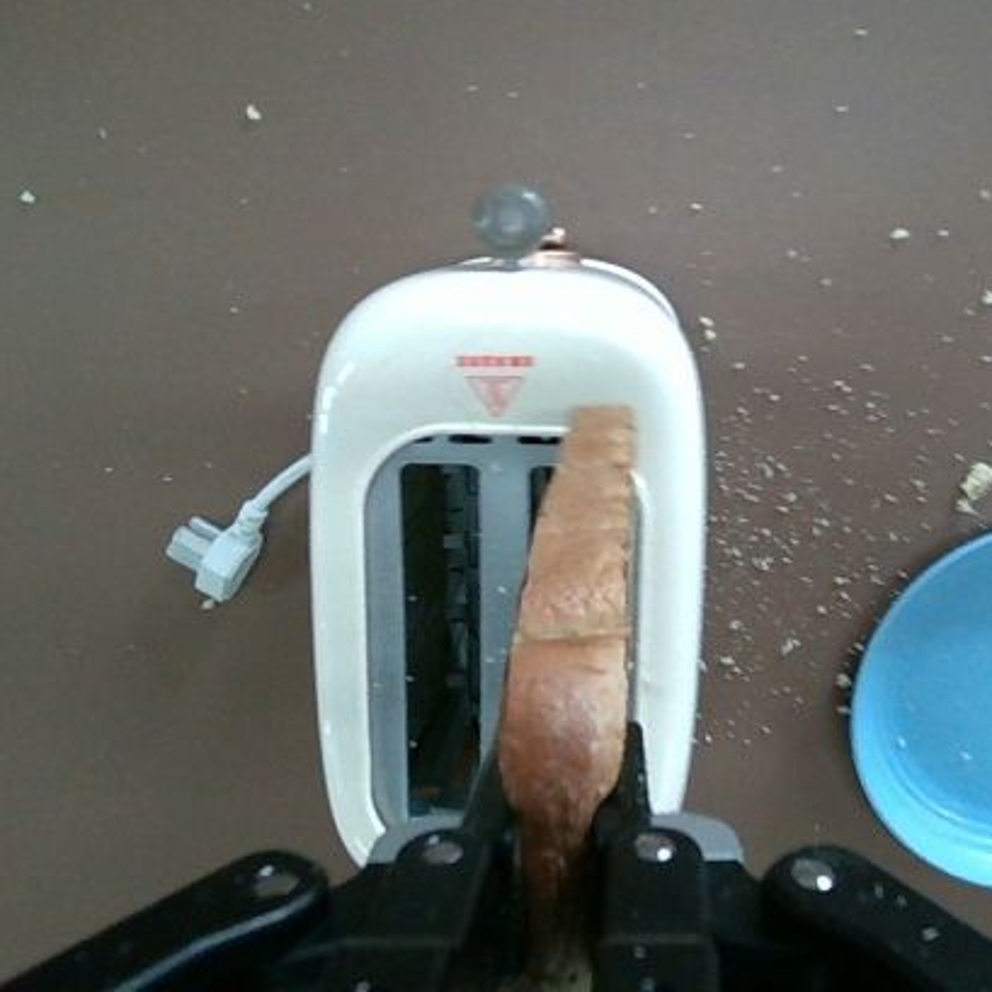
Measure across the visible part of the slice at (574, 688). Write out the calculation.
Real span ≈ 1.8 cm
Edge pixels: (508, 679), (628, 697)
Span in pixels = √((628 − 508)² + (697 − 679)²) = 121 px
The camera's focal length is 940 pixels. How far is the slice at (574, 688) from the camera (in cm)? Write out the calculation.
Depth = focal length × real span / span in pixels = 940 × 1.8 / 121 = 14.0 cm
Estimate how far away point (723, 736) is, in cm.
48.7
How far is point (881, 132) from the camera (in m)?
0.436
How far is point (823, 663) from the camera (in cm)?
48.1
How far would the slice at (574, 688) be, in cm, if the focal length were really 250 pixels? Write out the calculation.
Depth = focal length × real span / span in pixels = 250 × 1.8 / 121 = 3.7 cm
